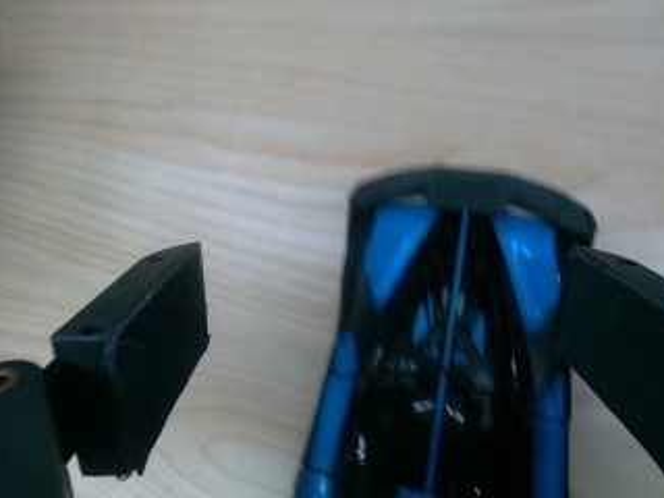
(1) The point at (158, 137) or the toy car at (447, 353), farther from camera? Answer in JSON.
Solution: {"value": "point at (158, 137)"}
